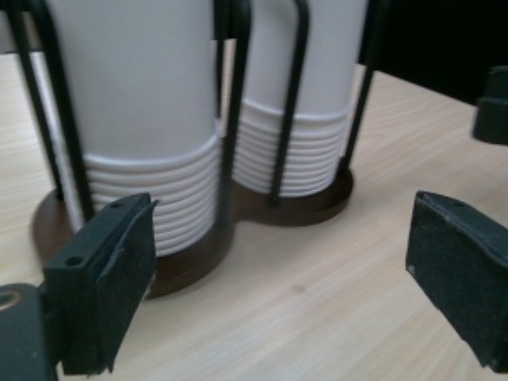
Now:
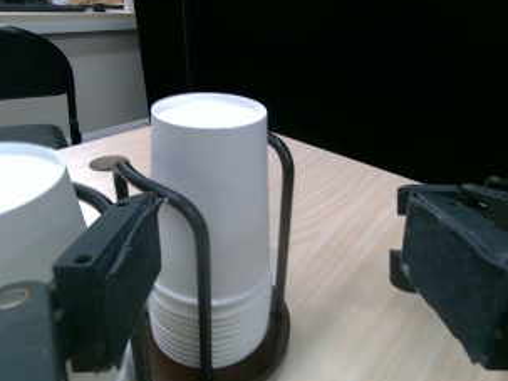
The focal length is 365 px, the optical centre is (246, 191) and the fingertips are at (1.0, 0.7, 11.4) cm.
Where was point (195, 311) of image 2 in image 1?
[278, 125]
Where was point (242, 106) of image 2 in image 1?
out of view
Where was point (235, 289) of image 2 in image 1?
[318, 109]
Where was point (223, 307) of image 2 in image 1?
[304, 126]
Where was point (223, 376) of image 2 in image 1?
[289, 204]
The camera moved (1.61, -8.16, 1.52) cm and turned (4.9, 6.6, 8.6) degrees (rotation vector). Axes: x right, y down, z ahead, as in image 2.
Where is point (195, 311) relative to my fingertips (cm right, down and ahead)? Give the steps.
Same point in image 1: (278, 125)
Lens distortion: small
Without the rotation = (278, 125) rotated by (-4.9, -6.6, -8.6) degrees = (228, 156)
Shift in y = 156 - 311 = -155 px
Pixels from centre = 156 - 191 = -35 px
Depth = (focal length × move down - pixels from centre × move ahead) / shift = (365 × (-8.16) - (-35) × 1.52) / (-155) = (-2978.4 - (-53.2)) / (-155) = -2925.2 / (-155) = 18.9 cm
Right of the camera = (x - centre x) × depth / focal length = (195 - 246) × 18.9 / 365 = -2.6 cm
Down from the camera = (y - centre y) × depth / focal length = (311 - 191) × 18.9 / 365 = 6.2 cm
From the fingertips = (right, down, depth) - fingertips = (-2.6, 6.2, 18.9) - (1.0, 0.7, 11.4) = (-3.6, 5.5, 7.5) cm
Between the fingers? no
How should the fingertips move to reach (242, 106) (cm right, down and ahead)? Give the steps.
Same point in image 1: out of view, so can't triangulate
Depth ≈ 18.0 cm
Right of the camera = (x - centre x) × depth / focal length = (242 - 246) × 18.0 / 365 = -0.2 cm
Down from the camera = (y - centre y) × depth / focal length = (106 - 191) × 18.0 / 365 = -4.2 cm
From the fingertips = (right, down, depth) - fingertips = (-0.2, -4.2, 18.0) - (1.0, 0.7, 11.4) = (-1.2, -4.9, 6.6) cm
Between the fingers? no
